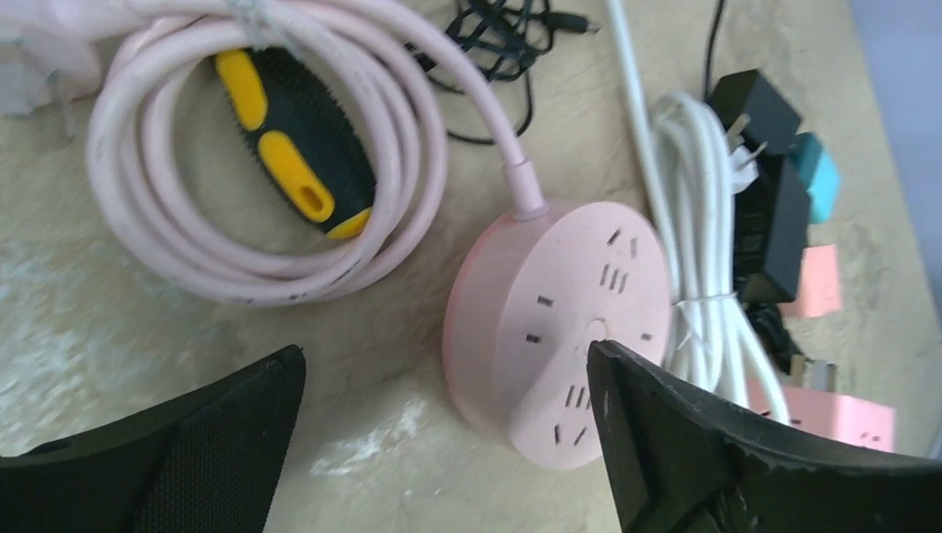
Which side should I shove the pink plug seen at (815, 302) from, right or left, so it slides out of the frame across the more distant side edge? right
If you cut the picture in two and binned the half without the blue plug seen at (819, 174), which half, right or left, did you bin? left
